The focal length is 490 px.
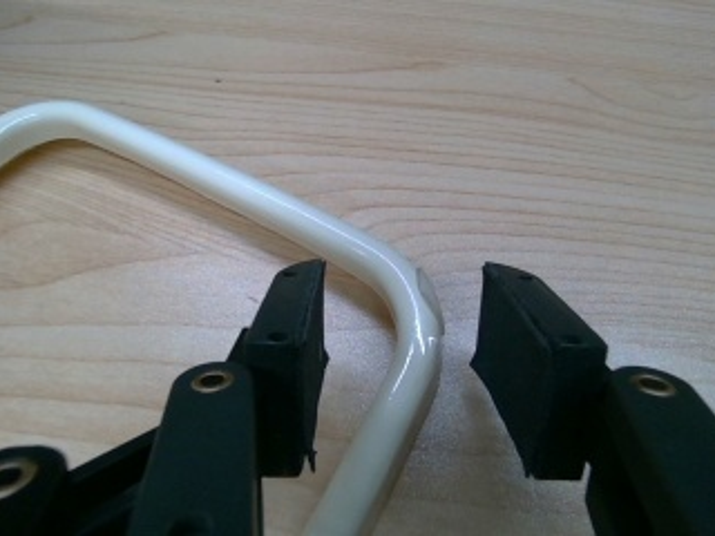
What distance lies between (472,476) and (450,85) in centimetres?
12.8

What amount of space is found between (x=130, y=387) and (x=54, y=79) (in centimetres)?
13.6

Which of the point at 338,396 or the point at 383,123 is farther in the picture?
the point at 383,123

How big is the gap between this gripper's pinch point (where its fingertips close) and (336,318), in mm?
23

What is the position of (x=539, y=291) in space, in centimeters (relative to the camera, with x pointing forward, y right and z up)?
(8.3, 3.1, -0.4)

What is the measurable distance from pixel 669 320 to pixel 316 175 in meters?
0.106

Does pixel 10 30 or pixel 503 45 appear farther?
pixel 10 30

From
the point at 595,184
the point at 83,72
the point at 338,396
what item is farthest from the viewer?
the point at 83,72

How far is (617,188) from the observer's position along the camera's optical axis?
0.143m

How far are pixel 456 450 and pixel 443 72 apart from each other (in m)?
0.129

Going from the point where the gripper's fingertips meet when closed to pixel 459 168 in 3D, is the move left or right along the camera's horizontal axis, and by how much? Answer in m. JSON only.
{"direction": "right", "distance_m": 0.022}

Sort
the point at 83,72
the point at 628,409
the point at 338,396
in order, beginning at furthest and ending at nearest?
the point at 83,72, the point at 338,396, the point at 628,409

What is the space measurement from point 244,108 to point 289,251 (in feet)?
0.210

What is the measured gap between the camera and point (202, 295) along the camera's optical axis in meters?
0.134

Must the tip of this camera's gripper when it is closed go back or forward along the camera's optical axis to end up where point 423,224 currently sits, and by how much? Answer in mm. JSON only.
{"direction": "forward", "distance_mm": 28}

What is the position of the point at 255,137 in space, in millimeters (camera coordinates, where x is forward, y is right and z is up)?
(163, -34, 44)

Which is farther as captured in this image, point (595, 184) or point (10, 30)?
point (10, 30)

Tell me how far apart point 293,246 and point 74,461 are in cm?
7.5

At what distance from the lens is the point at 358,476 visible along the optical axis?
0.103 m

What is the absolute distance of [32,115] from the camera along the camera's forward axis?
161mm

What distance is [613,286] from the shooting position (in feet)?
0.415

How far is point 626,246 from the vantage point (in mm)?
132

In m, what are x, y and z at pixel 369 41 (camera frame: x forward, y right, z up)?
(0.186, 0.005, 0.087)

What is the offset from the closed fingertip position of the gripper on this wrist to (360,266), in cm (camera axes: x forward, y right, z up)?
(0.9, -0.9, 0.7)

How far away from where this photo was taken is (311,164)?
15.5cm

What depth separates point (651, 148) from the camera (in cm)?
15.0

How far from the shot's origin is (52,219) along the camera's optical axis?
0.151m
